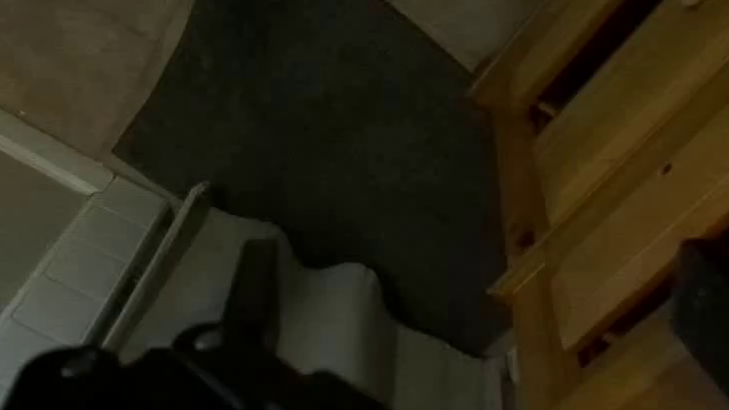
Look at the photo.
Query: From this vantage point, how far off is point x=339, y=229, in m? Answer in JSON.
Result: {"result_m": 1.50}
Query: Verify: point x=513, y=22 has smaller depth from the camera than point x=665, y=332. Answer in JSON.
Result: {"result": false}
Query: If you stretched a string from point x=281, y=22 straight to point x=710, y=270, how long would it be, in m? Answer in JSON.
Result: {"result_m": 1.20}
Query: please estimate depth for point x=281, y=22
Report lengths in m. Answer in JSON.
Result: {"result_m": 1.28}
